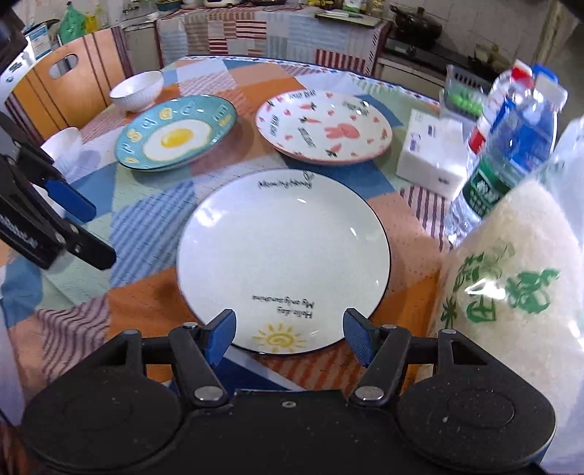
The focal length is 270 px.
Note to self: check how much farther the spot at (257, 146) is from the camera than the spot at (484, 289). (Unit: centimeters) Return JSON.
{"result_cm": 23.8}
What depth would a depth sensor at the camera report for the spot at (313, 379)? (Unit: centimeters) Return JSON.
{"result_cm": 21.0}
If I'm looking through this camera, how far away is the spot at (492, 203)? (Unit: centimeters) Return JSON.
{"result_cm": 20.7}
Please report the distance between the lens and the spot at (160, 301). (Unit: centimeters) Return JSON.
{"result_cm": 24.8}
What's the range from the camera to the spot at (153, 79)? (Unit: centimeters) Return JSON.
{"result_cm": 43.1}
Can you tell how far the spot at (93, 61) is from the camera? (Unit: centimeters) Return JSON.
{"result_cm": 47.6}
